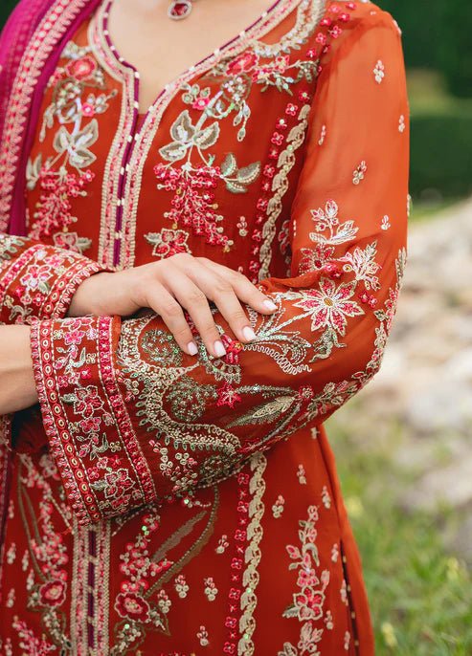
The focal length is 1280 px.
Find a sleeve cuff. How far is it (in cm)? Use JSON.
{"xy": [88, 418], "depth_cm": 107.5}
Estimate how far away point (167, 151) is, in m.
1.180
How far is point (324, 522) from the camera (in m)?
1.249
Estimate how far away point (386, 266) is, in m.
1.105
